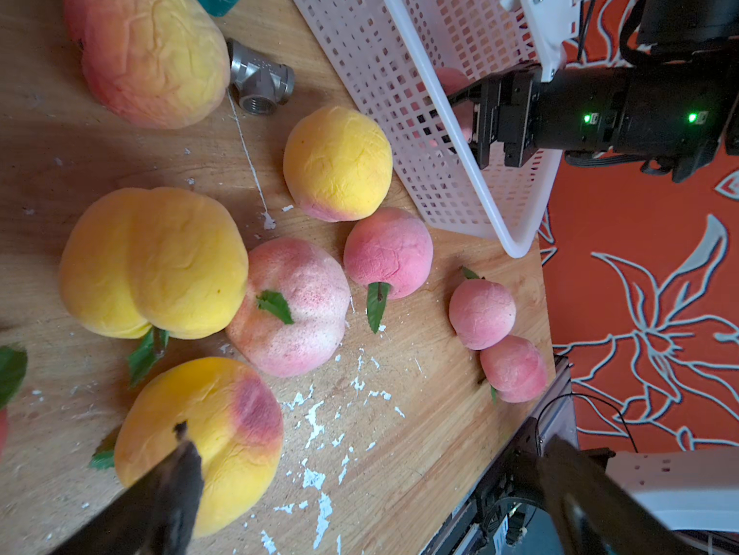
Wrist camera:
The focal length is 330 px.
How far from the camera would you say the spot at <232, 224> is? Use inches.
6.5 in
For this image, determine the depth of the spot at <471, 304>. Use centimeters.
36.9 cm
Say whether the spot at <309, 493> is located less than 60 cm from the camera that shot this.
yes
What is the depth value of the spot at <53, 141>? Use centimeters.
16.6 cm
